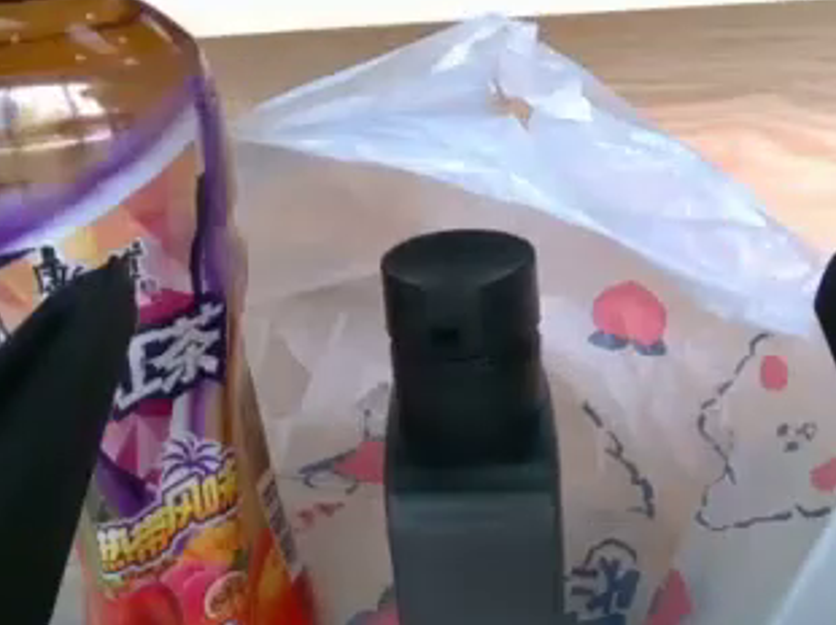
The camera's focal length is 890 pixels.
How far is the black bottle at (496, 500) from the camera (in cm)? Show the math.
True size ~ 3.4 cm
Edges: (386, 505), (559, 498)
Size in the image = sqrt((559 - 386)**2 + (505 - 498)**2) = 173 px
Distance = focal length * true size / size in the image = 890 * 3.4 / 173 = 17.5 cm
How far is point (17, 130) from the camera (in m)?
0.17
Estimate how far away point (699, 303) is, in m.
0.28
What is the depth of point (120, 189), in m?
0.18
